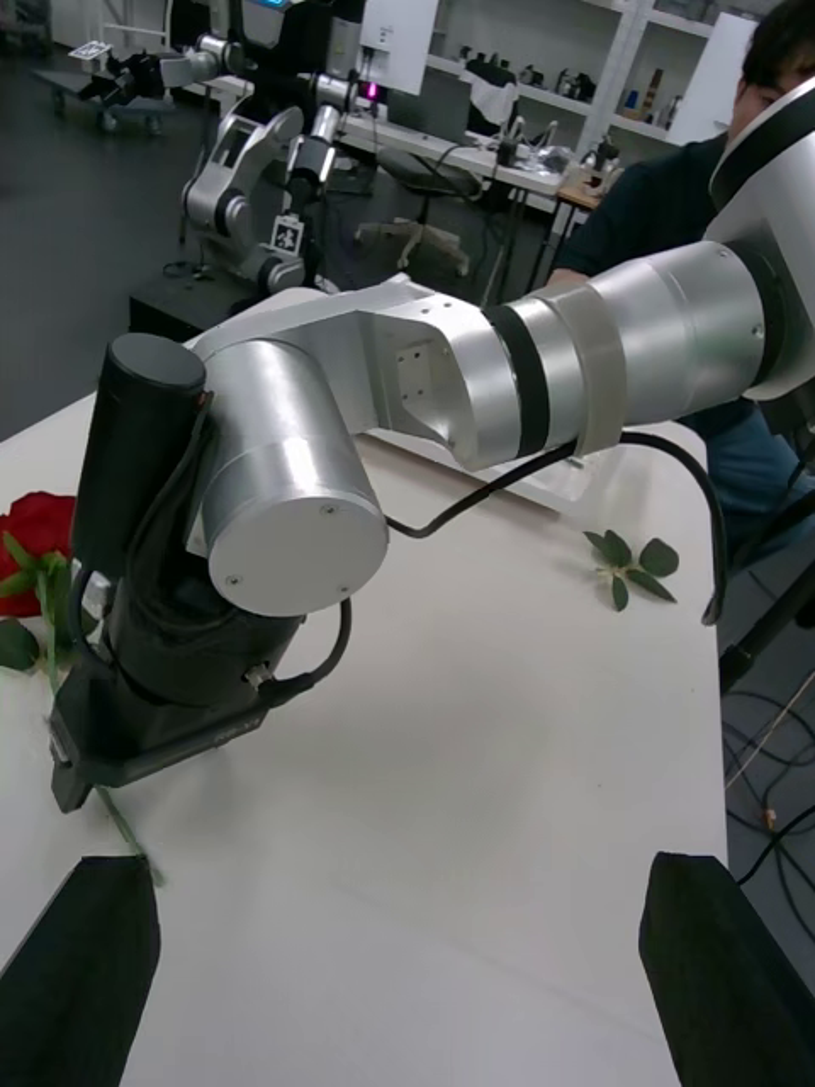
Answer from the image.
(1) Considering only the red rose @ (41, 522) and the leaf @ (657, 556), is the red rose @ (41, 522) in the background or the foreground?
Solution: the foreground
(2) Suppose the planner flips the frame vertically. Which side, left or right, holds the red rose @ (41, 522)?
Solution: left
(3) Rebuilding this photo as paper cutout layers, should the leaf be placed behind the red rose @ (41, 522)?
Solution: yes
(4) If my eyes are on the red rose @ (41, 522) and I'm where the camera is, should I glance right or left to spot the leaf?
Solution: right
